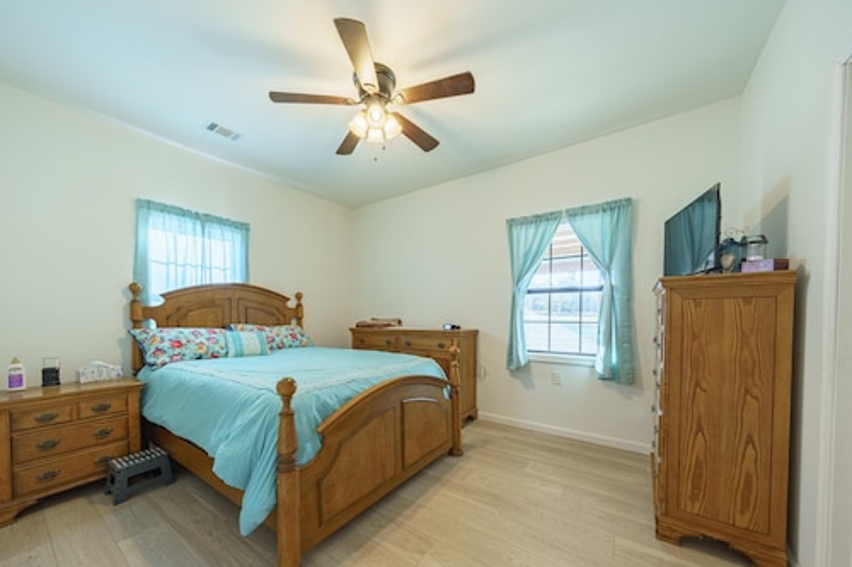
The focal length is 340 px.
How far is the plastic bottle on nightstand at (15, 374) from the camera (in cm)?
209.7
